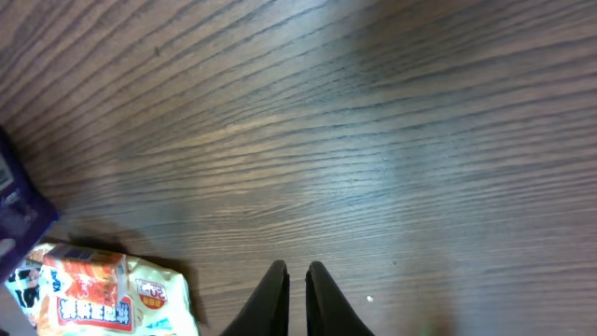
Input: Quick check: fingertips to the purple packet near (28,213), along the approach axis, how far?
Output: 15.6 cm
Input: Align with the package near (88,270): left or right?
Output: left
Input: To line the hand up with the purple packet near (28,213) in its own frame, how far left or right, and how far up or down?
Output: left 24.3 cm and down 8.0 cm
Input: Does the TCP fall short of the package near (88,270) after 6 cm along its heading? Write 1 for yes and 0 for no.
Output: 1
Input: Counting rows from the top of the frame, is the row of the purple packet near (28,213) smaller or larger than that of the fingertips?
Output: smaller
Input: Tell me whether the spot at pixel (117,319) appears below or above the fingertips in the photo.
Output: below
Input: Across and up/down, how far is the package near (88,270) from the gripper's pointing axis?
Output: left 20.9 cm and down 14.7 cm
